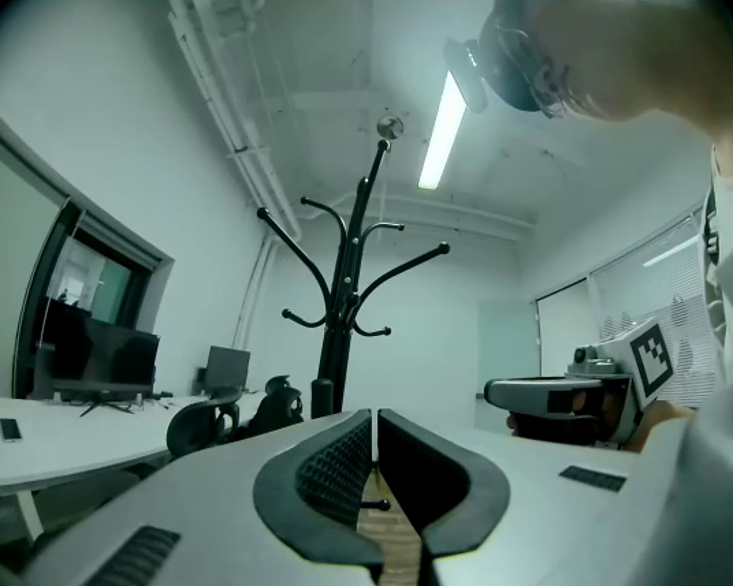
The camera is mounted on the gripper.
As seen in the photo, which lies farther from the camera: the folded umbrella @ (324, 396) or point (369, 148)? Point (369, 148) is more distant.
